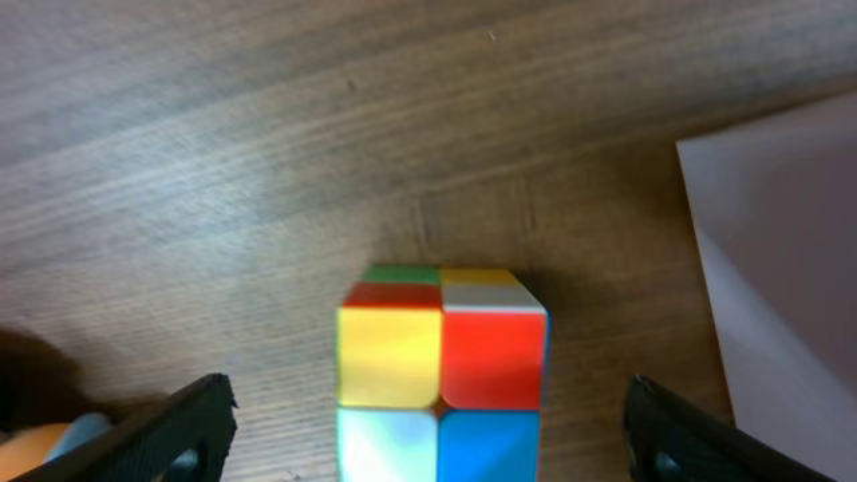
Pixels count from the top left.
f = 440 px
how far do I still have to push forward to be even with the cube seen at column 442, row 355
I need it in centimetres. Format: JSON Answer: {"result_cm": 1.1}
